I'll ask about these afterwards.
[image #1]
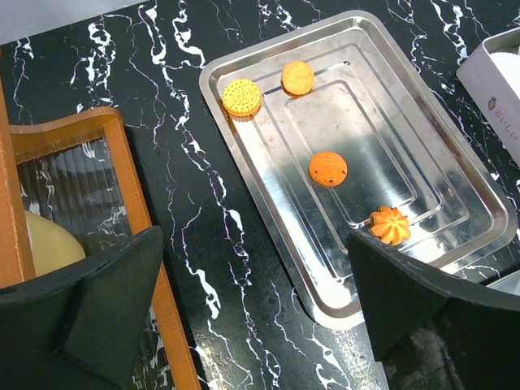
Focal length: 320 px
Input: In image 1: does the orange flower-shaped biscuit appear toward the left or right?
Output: right
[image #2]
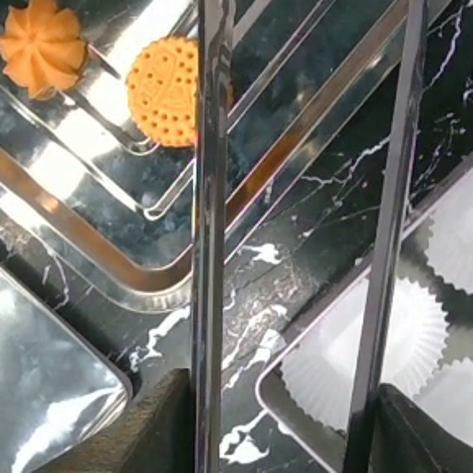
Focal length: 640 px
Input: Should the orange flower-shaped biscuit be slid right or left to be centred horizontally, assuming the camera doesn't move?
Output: right
